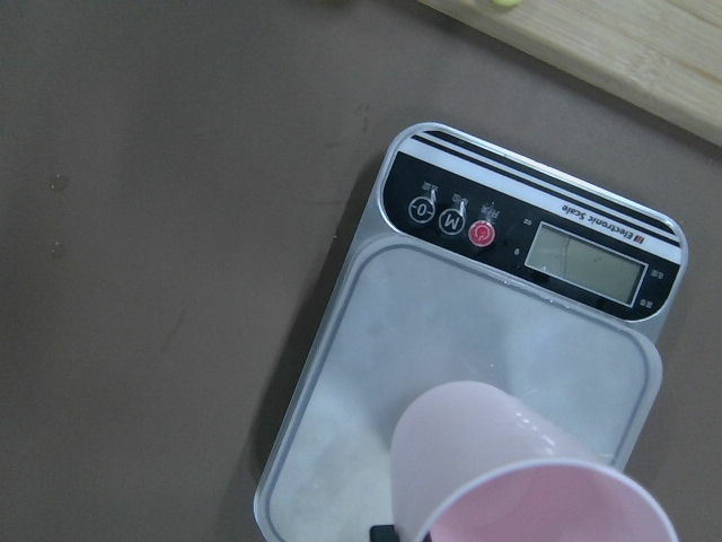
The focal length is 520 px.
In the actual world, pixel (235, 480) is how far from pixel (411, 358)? About 11.4 cm.
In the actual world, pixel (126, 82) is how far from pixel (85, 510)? About 20.9 cm.
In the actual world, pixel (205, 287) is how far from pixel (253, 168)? About 6.2 cm.
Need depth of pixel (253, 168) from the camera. About 25.2 cm.
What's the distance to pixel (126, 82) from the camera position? About 24.7 cm.
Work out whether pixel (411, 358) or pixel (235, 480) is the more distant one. Pixel (235, 480).
